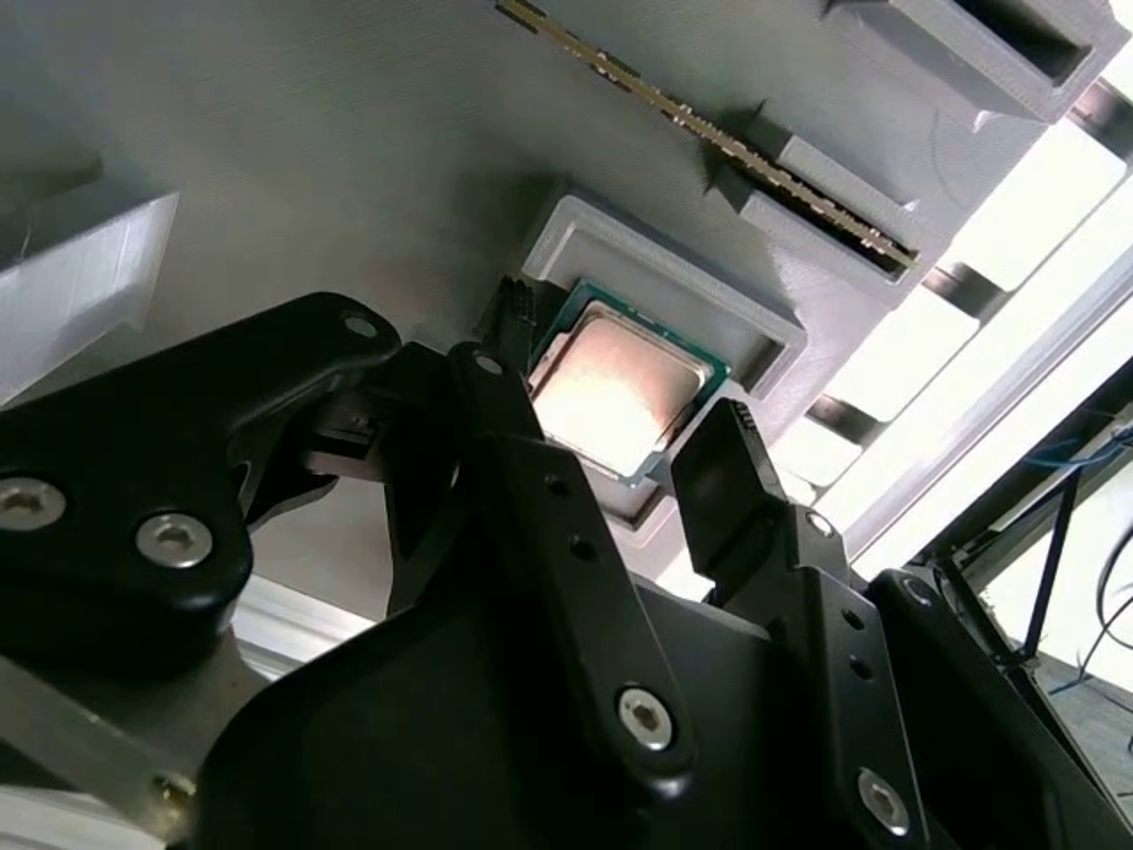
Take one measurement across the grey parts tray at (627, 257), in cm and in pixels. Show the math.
Actual size ≈ 5.8 cm
Edges: (542, 227), (793, 360)
Size in pixels = sqrt((793 - 542)^2 + (360 - 227)^2) = 284 px
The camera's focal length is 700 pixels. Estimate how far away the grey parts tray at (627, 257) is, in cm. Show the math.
Depth = focal length * actual size / size in pixels = 700 * 5.8 / 284 = 14.3 cm
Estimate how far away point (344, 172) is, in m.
0.137
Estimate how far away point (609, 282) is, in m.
0.138
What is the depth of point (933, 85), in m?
0.126
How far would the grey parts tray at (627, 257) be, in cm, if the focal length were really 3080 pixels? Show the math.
Depth = focal length * actual size / size in pixels = 3080 * 5.8 / 284 = 62.9 cm
